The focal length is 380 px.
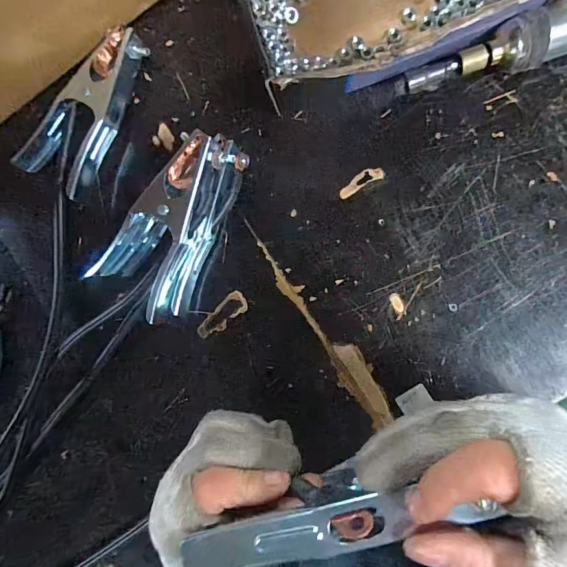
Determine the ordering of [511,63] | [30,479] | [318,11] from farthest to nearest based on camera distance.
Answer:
[30,479] → [318,11] → [511,63]

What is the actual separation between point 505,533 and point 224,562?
13.8 cm

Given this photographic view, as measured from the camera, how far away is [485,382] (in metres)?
0.339

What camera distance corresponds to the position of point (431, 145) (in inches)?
13.82

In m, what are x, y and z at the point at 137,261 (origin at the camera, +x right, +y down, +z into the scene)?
(-0.145, -0.021, 0.383)

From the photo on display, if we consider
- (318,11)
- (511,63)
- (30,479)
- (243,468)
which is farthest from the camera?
(30,479)

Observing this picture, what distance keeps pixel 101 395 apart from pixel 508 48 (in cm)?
48.9

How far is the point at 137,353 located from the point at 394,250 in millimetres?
271

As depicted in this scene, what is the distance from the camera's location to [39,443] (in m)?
0.391

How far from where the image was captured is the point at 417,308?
13.80 inches

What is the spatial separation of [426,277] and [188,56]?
1.041ft

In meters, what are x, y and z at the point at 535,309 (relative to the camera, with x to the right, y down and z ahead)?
(0.231, 0.024, 0.336)

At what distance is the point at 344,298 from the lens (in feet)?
1.181

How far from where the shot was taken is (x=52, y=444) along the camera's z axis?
39.5cm

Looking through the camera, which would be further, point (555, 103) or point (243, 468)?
point (555, 103)

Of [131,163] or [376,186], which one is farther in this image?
[131,163]

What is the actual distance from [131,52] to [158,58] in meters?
0.026

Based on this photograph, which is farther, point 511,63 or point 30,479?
point 30,479

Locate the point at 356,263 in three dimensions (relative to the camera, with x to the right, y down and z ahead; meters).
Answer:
(0.071, -0.019, 0.358)

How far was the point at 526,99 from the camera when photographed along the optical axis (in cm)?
34.0

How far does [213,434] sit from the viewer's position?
23.5cm

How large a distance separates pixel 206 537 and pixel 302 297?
0.213 m

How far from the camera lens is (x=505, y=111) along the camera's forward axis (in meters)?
0.343
